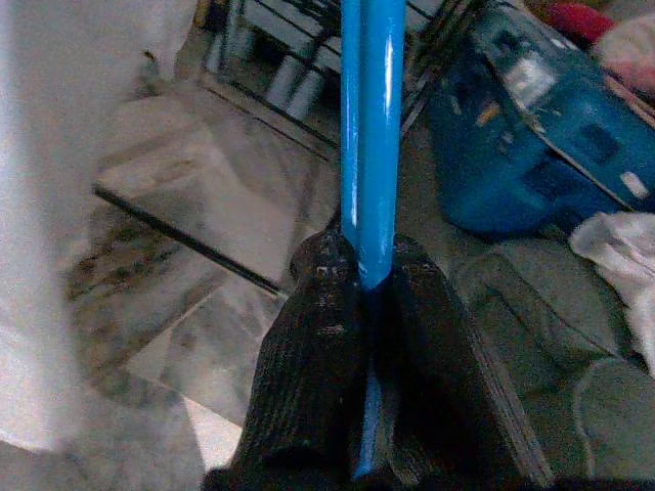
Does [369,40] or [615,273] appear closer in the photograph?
[369,40]

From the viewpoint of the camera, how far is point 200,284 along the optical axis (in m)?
0.922

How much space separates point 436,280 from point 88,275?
0.900 metres

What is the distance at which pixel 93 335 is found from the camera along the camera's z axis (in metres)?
0.757

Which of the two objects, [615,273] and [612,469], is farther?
[615,273]

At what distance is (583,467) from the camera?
0.391 m

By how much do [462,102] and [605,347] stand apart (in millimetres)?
546

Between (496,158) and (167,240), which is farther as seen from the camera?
(167,240)

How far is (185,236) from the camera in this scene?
980mm

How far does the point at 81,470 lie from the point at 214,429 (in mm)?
206

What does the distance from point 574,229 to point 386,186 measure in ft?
2.332

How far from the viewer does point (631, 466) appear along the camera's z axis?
37.7 cm

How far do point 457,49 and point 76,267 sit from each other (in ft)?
3.093

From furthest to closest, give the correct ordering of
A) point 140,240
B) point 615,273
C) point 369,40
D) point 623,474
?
point 140,240 → point 615,273 → point 623,474 → point 369,40

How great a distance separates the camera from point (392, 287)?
0.072m

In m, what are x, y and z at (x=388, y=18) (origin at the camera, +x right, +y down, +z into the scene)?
(0.010, -0.035, 0.065)

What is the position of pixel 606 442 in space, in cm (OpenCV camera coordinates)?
(26.6, 19.2, 39.6)

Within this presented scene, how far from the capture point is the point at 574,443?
411 mm

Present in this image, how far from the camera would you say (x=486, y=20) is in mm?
878

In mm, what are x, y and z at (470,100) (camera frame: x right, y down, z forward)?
(279, -274, 810)

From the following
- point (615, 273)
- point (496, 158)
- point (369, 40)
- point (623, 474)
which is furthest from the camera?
point (496, 158)

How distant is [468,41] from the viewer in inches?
35.72

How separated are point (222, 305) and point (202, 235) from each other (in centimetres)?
19.7
